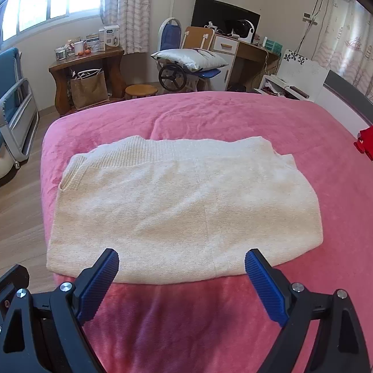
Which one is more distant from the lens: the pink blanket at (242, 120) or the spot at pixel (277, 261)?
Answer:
the pink blanket at (242, 120)
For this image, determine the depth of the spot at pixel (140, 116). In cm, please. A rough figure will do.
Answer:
45 cm or so.
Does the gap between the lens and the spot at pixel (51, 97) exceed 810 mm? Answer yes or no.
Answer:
yes
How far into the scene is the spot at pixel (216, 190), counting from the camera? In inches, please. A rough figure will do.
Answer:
Roughly 10 in from the viewpoint.
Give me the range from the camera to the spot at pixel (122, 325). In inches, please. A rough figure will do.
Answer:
6 in from the camera.
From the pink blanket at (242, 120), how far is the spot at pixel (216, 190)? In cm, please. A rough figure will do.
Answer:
Close to 34 cm.
